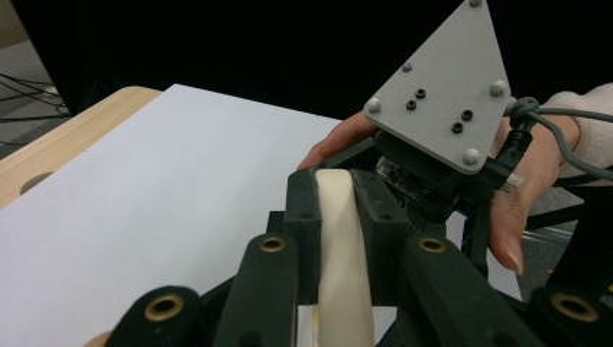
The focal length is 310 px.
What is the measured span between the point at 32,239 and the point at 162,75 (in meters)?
1.077

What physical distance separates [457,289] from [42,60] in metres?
1.427

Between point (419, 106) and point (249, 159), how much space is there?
28.3 cm

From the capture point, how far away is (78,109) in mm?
1230

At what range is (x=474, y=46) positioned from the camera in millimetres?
142

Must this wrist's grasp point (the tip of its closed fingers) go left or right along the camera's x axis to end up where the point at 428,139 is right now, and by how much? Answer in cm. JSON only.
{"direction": "right", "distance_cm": 4.5}

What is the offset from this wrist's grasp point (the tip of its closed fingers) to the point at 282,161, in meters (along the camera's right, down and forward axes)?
(-0.038, -0.022, 0.288)

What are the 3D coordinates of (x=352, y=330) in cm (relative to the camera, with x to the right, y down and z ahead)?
(1.1, 3.7, 7.3)

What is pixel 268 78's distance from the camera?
3.407 ft

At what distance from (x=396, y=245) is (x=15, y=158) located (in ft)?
1.623

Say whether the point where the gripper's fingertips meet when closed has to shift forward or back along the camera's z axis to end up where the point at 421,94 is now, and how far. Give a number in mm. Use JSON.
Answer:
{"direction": "forward", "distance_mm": 31}

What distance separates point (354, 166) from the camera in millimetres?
196

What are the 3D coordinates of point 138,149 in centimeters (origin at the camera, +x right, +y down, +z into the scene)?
(-20.9, -3.0, 39.2)

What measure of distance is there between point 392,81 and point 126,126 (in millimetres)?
396

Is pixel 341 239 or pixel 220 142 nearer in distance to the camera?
pixel 341 239

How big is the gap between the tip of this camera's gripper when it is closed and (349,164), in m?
0.086

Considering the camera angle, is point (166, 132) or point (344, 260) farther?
point (166, 132)

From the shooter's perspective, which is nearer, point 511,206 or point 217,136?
point 511,206

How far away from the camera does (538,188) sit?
19.5 cm

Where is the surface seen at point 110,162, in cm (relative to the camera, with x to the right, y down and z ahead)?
(-23.0, -1.3, 36.9)

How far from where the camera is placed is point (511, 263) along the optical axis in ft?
0.543

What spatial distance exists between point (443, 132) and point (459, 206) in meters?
0.054

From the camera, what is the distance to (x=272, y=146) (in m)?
0.423

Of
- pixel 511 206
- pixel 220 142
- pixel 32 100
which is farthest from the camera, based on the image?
pixel 32 100

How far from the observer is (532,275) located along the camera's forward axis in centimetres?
109.9

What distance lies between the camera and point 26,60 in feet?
5.952

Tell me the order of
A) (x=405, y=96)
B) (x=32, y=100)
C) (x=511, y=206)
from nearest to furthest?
1. (x=405, y=96)
2. (x=511, y=206)
3. (x=32, y=100)
